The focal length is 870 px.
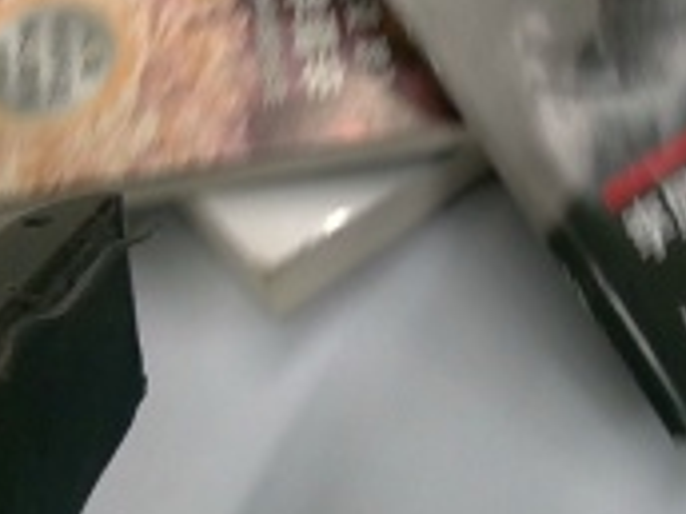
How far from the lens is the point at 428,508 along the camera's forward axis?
0.466 ft

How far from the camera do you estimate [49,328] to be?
82 mm

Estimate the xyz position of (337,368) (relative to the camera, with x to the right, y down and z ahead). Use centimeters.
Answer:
(-0.1, 2.0, 15.4)

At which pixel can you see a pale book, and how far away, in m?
(329,229), 0.146 m

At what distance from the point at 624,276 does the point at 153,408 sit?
3.22 inches

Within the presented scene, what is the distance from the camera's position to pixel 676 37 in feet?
0.47

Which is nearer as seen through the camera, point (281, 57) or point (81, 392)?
point (81, 392)

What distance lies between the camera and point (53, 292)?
0.09 metres

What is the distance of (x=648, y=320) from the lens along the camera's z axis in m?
0.13

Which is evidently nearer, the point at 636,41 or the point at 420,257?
the point at 636,41

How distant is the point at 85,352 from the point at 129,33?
0.08m

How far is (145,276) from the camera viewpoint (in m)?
0.16

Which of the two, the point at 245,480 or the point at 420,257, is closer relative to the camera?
the point at 245,480

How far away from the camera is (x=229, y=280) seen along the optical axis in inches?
6.41

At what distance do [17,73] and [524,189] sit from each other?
0.291 feet

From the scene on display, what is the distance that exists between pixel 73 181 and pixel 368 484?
0.07 m

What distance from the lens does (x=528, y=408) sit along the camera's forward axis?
150 millimetres

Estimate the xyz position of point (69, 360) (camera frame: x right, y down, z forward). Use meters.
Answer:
(-0.026, 0.010, 0.086)
